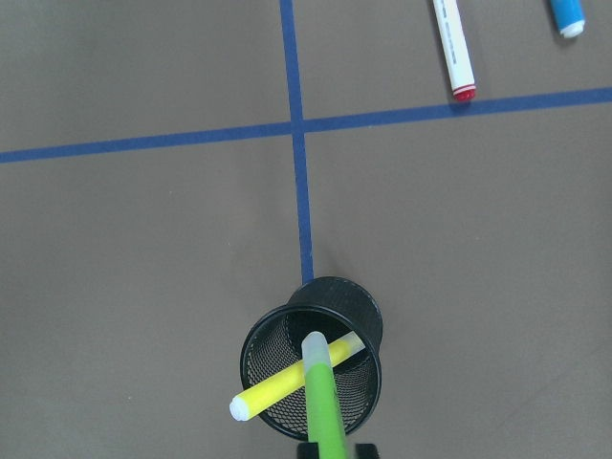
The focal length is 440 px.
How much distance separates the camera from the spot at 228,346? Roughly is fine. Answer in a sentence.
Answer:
The range from the camera to the spot at 228,346 is 393 mm.
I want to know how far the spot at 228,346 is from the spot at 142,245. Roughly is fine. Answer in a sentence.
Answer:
A string stretched from the spot at 228,346 to the spot at 142,245 would measure 119 mm.
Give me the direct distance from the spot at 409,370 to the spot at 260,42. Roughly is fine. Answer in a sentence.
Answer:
The 3D distance between the spot at 409,370 and the spot at 260,42 comes to 291 mm.
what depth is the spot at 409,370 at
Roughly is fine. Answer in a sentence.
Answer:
The estimated depth of the spot at 409,370 from the camera is 360 mm.
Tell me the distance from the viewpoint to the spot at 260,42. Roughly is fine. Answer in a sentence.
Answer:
In camera coordinates, the spot at 260,42 has a depth of 356 mm.
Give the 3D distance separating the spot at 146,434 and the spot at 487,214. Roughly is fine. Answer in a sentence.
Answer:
The distance from the spot at 146,434 to the spot at 487,214 is 365 mm.
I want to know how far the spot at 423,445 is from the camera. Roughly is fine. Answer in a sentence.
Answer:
The distance from the camera to the spot at 423,445 is 365 mm.
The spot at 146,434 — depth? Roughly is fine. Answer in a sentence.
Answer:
The distance between the lens and the spot at 146,434 is 422 mm.
